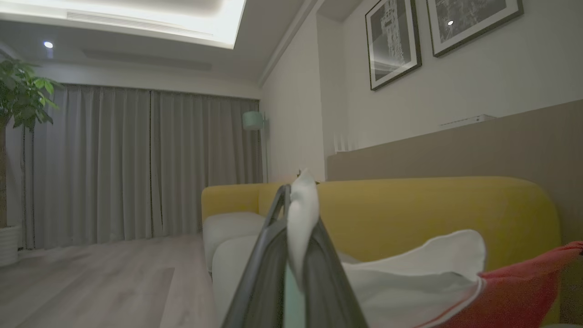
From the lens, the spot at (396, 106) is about 1.47 m away.
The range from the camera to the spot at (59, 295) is 1.34 m.
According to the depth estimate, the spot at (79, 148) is 2.69 m from the camera.
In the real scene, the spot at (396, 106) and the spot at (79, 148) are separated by 3.57 m, point to point.
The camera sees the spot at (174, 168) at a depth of 3.09 m.
